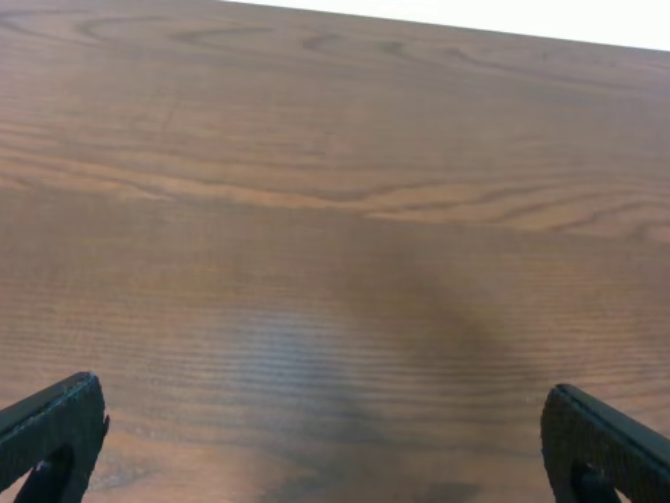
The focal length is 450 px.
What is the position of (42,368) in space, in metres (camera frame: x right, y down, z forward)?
(-0.156, 0.062, 0.236)

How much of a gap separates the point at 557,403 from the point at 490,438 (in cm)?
17.2

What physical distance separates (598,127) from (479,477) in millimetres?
373

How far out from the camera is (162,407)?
231mm

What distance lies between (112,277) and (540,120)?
0.406m

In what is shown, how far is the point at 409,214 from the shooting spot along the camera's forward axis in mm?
341

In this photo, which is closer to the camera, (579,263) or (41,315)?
(41,315)

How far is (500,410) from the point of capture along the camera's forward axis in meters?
0.253

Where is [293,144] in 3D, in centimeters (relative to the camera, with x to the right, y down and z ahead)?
(-3.5, -8.9, 37.7)

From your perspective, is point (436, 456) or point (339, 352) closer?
point (436, 456)

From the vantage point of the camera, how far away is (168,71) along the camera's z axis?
0.425 metres

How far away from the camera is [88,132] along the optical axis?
0.357 m

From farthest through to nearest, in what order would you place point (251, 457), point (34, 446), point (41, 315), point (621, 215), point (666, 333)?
point (621, 215), point (666, 333), point (41, 315), point (251, 457), point (34, 446)

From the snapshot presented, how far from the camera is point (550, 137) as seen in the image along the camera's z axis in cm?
43.0

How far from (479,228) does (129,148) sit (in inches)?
10.93

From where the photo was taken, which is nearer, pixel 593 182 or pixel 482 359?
pixel 482 359

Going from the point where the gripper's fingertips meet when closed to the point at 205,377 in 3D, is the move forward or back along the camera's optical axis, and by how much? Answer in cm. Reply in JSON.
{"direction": "forward", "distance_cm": 14.9}

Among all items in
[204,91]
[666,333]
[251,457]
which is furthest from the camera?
[204,91]

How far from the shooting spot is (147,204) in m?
0.316

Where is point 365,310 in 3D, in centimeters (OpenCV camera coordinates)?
(1.8, 3.7, 28.3)

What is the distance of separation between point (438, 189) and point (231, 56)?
10.15 inches

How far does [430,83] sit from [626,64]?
26.9 centimetres

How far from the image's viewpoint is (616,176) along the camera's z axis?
1.324ft

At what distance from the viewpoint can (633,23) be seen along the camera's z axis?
1.898 feet

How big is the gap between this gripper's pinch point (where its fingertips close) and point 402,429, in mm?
161

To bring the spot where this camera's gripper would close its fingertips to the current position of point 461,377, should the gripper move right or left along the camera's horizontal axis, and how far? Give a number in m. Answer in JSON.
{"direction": "right", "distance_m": 0.076}

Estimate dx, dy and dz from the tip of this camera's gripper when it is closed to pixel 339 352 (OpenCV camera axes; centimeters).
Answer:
(0.6, 2.4, 16.8)
